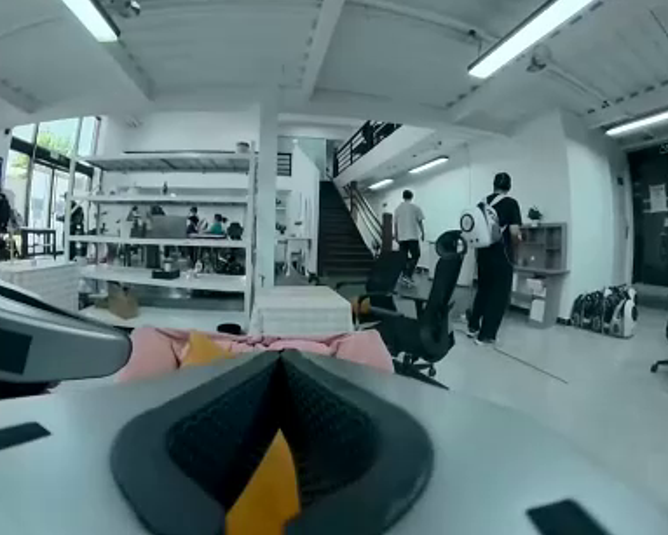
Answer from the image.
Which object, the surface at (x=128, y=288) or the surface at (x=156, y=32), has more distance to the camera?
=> the surface at (x=128, y=288)
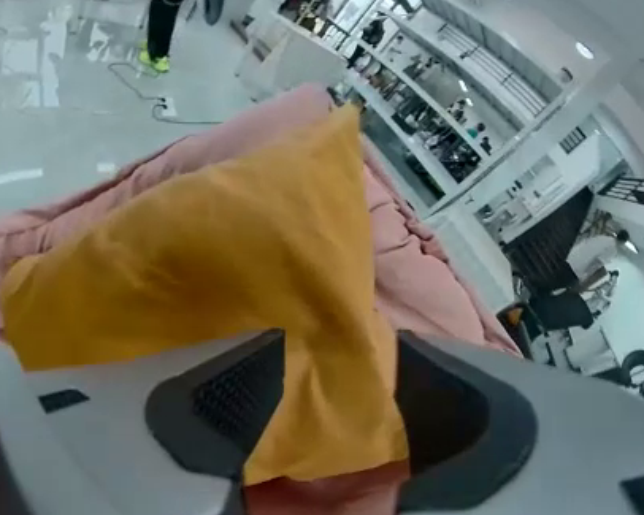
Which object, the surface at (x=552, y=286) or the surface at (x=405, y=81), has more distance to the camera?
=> the surface at (x=552, y=286)
